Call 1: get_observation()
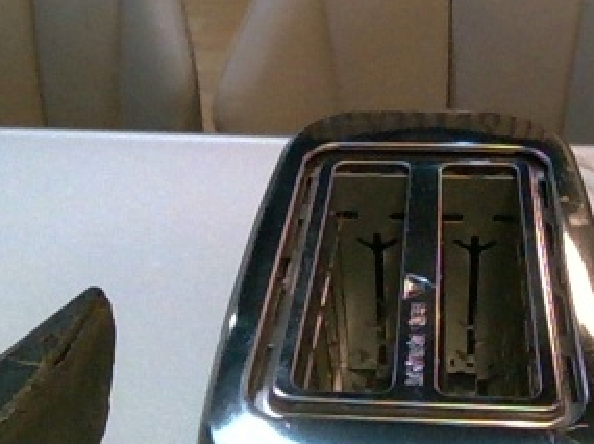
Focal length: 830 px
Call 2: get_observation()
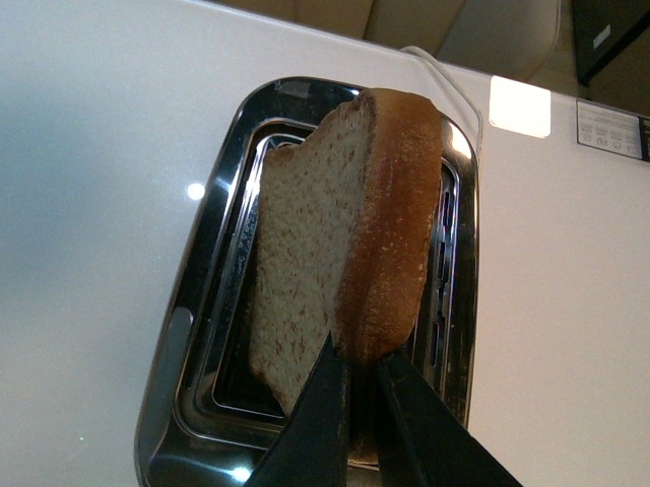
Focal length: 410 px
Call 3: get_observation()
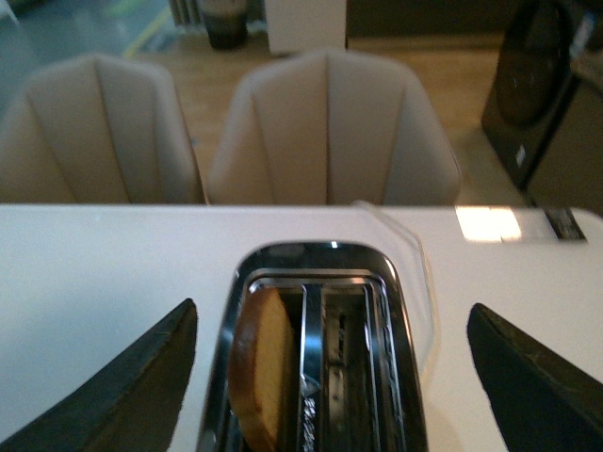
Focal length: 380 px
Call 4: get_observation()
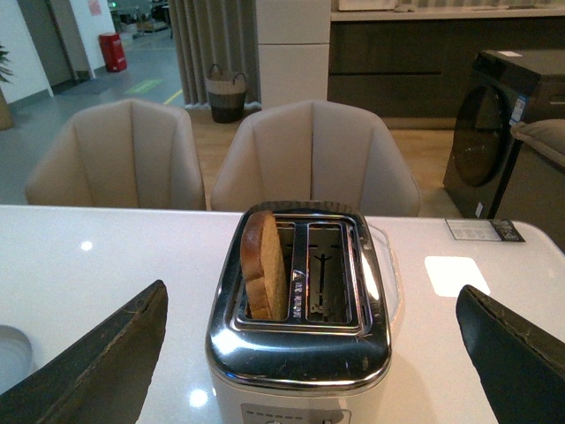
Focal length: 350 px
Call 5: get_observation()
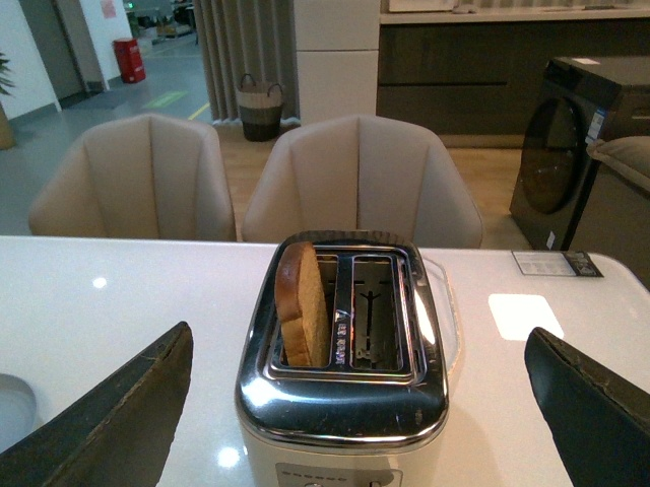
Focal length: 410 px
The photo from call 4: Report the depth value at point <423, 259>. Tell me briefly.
In camera coordinates, point <423, 259> has a depth of 648mm.
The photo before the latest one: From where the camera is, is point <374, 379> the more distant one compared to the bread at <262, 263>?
No.
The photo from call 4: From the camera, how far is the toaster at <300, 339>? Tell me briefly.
Along the camera's viewing axis, the toaster at <300, 339> is 278mm out.
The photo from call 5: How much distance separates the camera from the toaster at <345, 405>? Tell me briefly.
The toaster at <345, 405> sits 270mm from the camera.
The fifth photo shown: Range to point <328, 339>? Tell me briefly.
Relative to the camera, point <328, 339> sits at a depth of 358mm.
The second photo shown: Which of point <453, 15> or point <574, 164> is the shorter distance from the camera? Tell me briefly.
Between point <453, 15> and point <574, 164>, the one more in the foreground is point <574, 164>.
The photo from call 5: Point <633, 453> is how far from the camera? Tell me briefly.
The range from the camera to point <633, 453> is 69mm.
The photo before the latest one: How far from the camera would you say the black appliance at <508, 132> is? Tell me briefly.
In camera coordinates, the black appliance at <508, 132> has a depth of 1658mm.
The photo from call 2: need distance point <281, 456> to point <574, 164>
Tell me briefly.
Measured point to point, point <281, 456> and point <574, 164> are 566mm apart.
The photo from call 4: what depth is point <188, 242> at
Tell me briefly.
Point <188, 242> sits 708mm from the camera.
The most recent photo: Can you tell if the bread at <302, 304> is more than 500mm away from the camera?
No.
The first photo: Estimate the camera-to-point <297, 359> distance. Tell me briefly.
From the lens, point <297, 359> is about 325mm away.
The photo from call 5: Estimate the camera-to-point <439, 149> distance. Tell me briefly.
Point <439, 149> lies at roughly 874mm from the camera.
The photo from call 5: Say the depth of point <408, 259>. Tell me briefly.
From where the picture was taken, point <408, 259> is about 407mm away.
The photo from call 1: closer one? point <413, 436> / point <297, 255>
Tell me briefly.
Between point <413, 436> and point <297, 255>, the lens is nearest to point <413, 436>.
